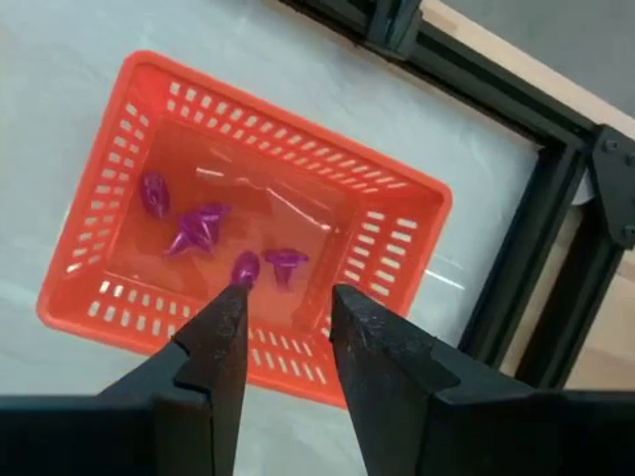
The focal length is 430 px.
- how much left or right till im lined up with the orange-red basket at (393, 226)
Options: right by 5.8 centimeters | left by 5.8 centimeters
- right by 5.8 centimeters
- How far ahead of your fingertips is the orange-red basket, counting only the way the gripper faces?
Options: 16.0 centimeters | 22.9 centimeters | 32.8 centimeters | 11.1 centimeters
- 11.1 centimeters
